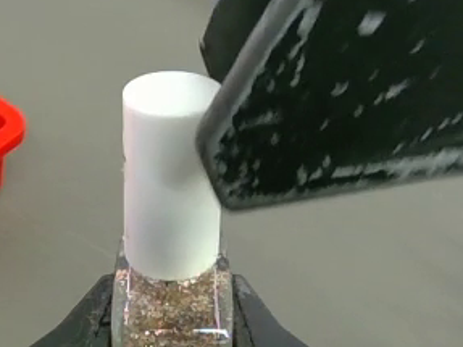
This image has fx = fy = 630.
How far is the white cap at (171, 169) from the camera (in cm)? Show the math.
Real size ≈ 3.3 cm
Endpoints: (170, 71), (173, 279)
Size in the image = √((173 − 170)² + (279 − 71)²) = 208 px
Depth = focal length × real size ÷ size in the image = 630 × 3.3 ÷ 208 = 10.0 cm
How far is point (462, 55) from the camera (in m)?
0.062
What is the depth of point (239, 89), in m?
0.069
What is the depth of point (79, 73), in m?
0.624
